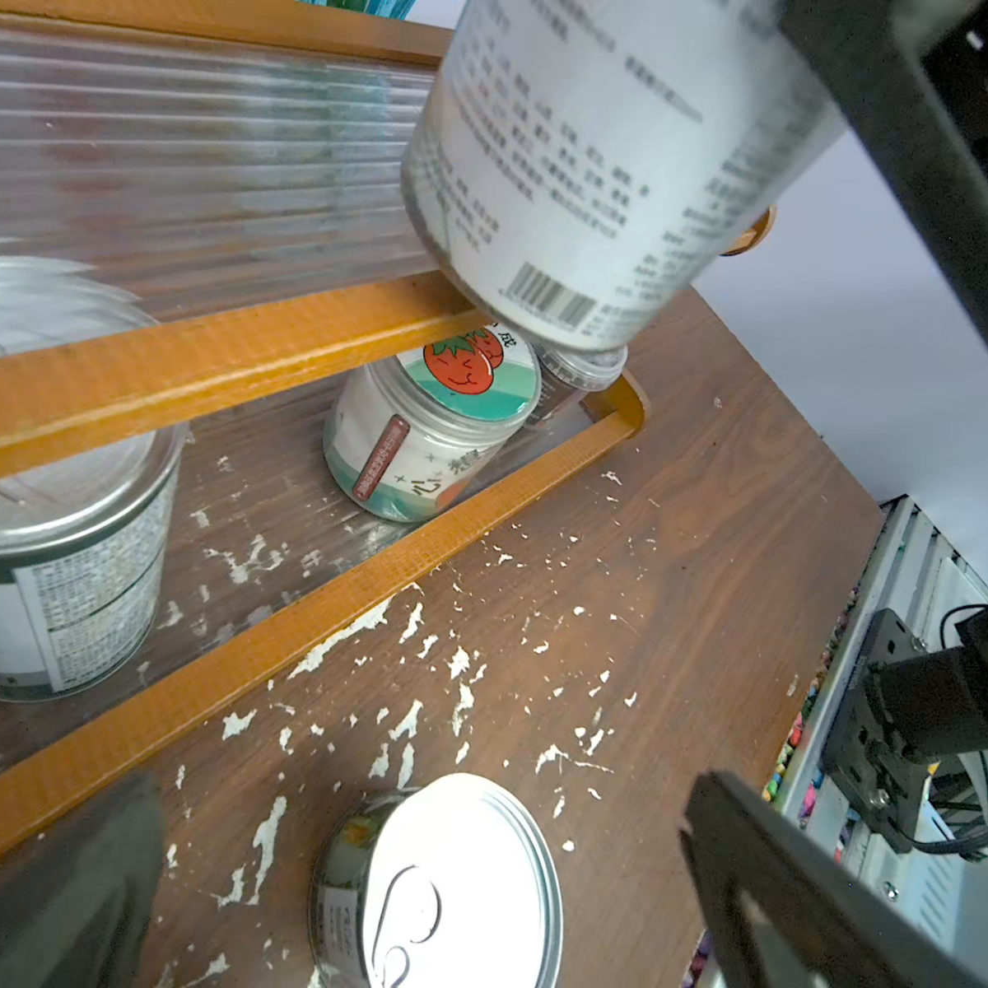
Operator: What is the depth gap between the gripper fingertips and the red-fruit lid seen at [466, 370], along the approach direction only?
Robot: 17.3cm.
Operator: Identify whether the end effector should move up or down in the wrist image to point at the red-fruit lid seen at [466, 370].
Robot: Up.
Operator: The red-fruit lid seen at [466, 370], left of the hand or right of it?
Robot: Right.
